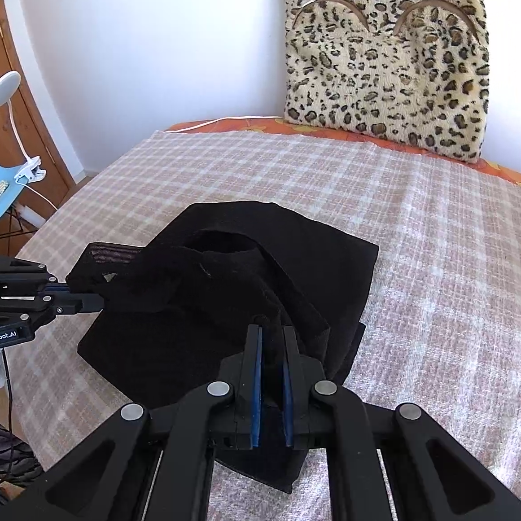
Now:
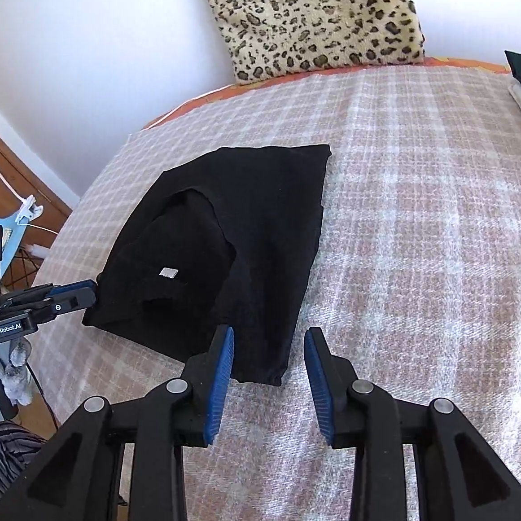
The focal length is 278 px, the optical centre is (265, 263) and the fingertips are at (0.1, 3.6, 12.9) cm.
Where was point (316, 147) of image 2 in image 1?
[367, 245]
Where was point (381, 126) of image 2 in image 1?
[430, 238]
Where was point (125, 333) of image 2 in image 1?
[113, 380]
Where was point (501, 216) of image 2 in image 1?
[510, 369]
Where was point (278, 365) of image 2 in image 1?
[291, 478]
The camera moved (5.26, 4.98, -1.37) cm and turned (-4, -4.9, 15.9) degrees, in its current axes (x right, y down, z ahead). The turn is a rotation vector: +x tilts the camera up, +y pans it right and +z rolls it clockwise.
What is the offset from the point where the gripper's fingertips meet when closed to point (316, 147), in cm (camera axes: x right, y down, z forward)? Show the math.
Same point in image 1: (367, 245)
Lens distortion: small
Corrected for the turn = (367, 245) rotated by (4, 4.9, -15.9) degrees = (384, 193)
Parallax in x = 384 - 316 = 68 px
Pixels from centre = 384 - 265 = 119 px
Depth = (focal length * move right - pixels from centre * move ahead) / parallax = (278 * 5.26 - 119 * (-1.37)) / 68 = (1462.28 - (-163.03)) / 68 = 1625.31 / 68 = 23.9 cm
Right of the camera ~ 4.7 cm
Down from the camera ~ -10.8 cm
Offset = (right, down, depth) - fingertips = (4.7, -10.8, 23.9) - (0.1, 3.6, 12.9) = (4.6, -14.4, 11.0) cm
Between the fingers? no
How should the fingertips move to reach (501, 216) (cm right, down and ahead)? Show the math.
Same point in image 1: (510, 369)
Lens distortion: too large to triangulate
Depth by eye ~ 14.0 cm
Right of the camera ~ 16.6 cm
Down from the camera ~ -3.3 cm
Offset = (right, down, depth) - fingertips = (16.6, -3.3, 14.0) - (0.1, 3.6, 12.9) = (16.5, -6.9, 1.1) cm
Between the fingers? no
